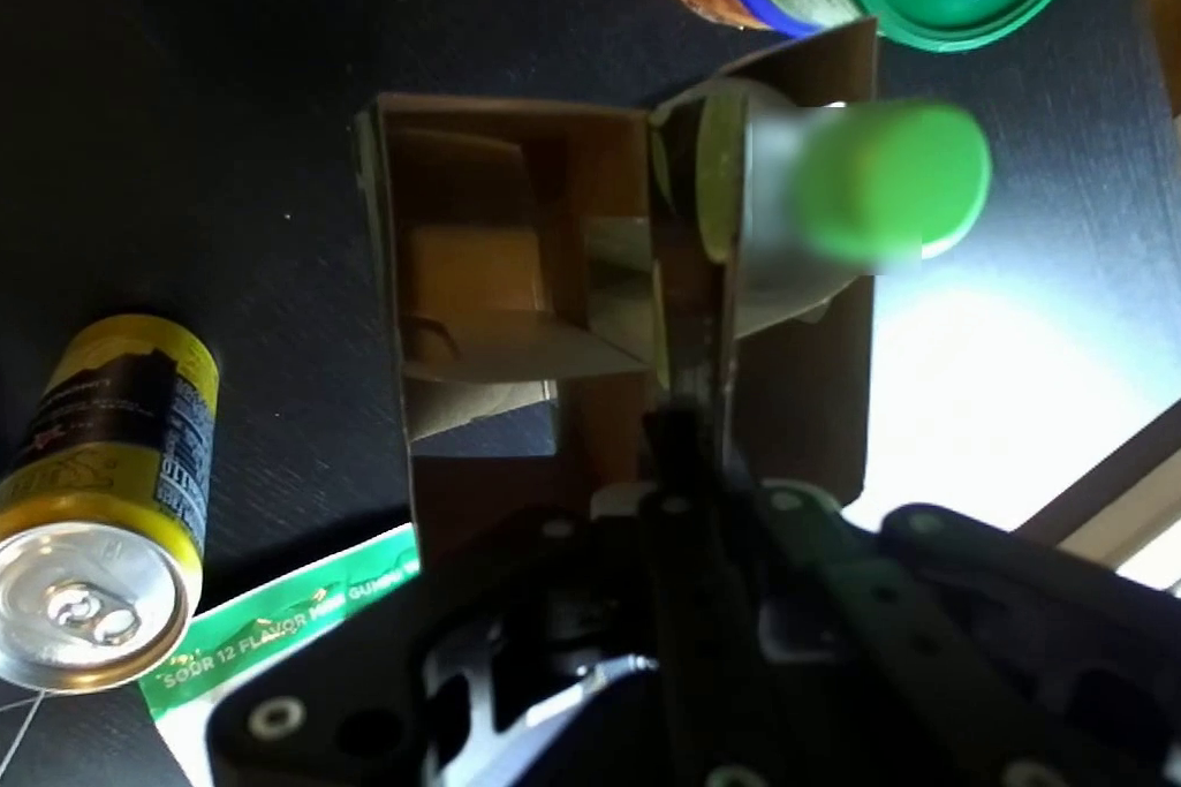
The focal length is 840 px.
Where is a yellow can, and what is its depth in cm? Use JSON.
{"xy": [81, 560], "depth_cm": 21.2}
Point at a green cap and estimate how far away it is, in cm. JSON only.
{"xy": [890, 189], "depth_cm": 11.4}
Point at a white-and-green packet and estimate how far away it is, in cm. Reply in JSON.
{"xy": [255, 629], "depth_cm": 38.5}
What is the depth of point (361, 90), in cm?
32.1
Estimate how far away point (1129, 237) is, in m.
0.473
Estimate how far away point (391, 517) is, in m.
0.405
